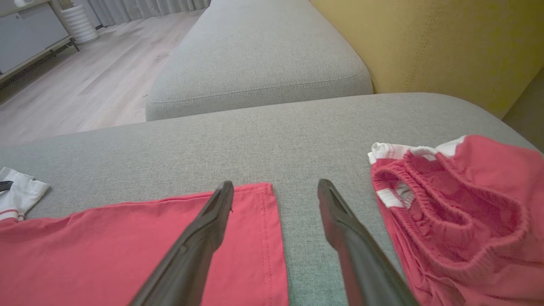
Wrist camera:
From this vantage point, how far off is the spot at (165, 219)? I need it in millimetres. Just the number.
187

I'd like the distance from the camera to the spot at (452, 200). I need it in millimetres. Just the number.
156

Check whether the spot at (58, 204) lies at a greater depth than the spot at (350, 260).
yes

